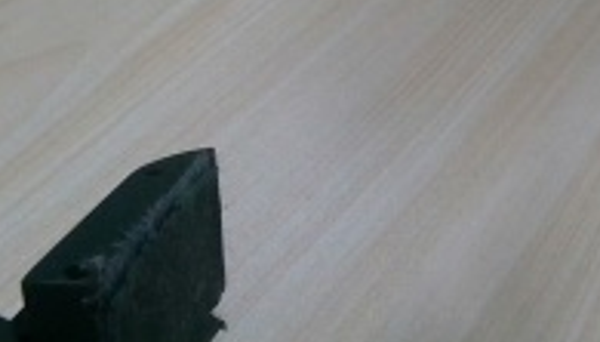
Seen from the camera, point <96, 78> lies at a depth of 18.9 centimetres.
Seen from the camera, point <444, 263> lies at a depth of 15.9 centimetres.
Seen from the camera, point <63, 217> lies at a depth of 16.6 centimetres.
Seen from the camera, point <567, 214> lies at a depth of 16.6 centimetres.
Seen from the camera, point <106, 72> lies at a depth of 19.0 centimetres.
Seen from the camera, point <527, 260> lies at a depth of 15.9 centimetres.
